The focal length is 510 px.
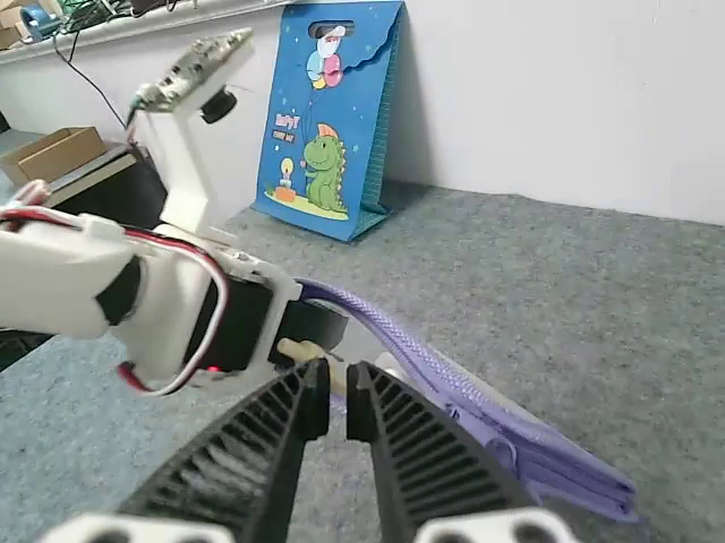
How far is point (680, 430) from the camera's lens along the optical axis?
12.37 inches

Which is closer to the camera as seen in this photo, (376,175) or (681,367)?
(681,367)

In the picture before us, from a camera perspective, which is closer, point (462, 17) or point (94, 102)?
point (462, 17)

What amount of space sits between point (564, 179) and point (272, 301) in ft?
1.344

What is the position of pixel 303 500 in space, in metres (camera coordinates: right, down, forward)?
(-0.048, 0.154, 0.344)

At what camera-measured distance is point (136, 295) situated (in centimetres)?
20.0

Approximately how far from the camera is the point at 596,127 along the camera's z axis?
480 millimetres

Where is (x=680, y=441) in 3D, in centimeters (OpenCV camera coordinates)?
(18.5, 10.2, 30.9)

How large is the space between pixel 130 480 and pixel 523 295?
1.159 ft

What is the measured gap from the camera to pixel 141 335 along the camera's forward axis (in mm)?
208

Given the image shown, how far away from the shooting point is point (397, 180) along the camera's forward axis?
0.694 metres

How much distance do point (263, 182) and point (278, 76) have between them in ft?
0.446

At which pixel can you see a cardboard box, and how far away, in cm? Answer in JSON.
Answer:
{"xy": [51, 153], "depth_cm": 109.2}

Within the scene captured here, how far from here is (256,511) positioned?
0.079 metres

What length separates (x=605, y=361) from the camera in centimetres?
37.0

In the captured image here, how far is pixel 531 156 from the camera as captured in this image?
1.779 feet

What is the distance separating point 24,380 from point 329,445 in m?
0.383
